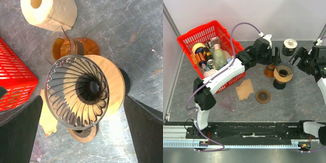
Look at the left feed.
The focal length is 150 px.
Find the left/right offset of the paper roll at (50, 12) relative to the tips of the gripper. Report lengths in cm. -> Left: 7.6 centimetres
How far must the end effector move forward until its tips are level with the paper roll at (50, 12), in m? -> 0.259 metres
